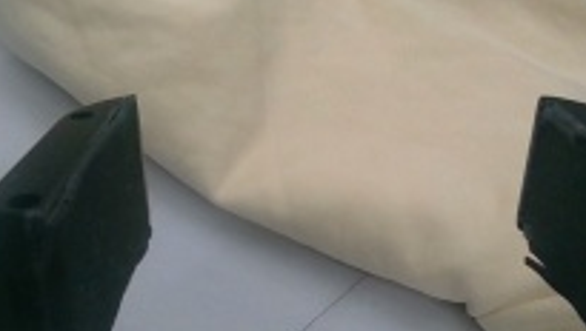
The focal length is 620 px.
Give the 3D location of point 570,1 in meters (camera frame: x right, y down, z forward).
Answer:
(0.113, -0.066, 0.254)

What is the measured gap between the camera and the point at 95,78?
207mm

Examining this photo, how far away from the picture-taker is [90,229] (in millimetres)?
87

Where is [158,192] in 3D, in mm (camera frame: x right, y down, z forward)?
(-45, 9, 209)

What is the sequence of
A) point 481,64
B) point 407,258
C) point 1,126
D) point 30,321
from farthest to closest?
point 481,64, point 1,126, point 407,258, point 30,321

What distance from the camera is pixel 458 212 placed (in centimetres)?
19.4

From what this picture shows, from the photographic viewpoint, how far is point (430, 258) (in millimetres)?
190

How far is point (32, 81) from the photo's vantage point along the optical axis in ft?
0.757

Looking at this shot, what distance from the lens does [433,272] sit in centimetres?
18.9

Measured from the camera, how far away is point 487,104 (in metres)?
0.228

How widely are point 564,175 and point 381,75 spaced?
5.27 inches

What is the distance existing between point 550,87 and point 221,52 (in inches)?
4.93

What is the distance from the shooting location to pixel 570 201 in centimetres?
10.0

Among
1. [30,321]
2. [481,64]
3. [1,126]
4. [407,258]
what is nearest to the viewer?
[30,321]

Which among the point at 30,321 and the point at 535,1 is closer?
the point at 30,321

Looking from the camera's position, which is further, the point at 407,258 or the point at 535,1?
the point at 535,1

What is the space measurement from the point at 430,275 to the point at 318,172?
0.048 meters

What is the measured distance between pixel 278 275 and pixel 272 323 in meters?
0.017

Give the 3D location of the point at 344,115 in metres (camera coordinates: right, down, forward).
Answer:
(0.018, -0.017, 0.218)

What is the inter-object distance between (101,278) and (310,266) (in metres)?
0.114

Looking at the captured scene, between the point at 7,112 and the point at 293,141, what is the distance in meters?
0.102

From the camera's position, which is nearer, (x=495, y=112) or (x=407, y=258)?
(x=407, y=258)

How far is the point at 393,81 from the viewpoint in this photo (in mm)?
229
